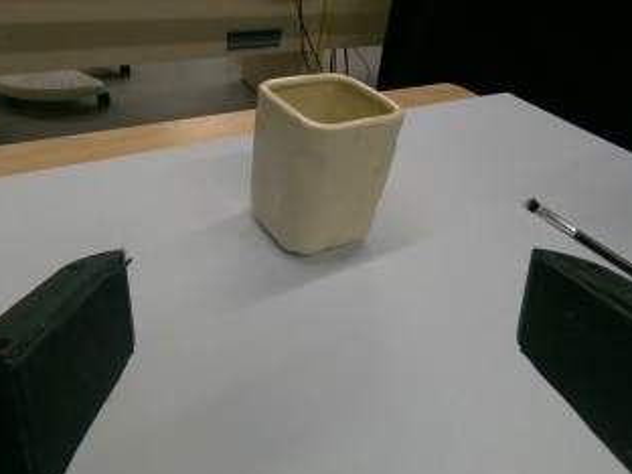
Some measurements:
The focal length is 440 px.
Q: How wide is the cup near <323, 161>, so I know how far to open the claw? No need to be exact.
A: The cup near <323, 161>: about 10 centimeters.
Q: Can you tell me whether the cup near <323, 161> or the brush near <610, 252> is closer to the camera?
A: The cup is closer.
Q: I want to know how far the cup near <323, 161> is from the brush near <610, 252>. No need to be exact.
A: About 28 centimeters, straight-line.
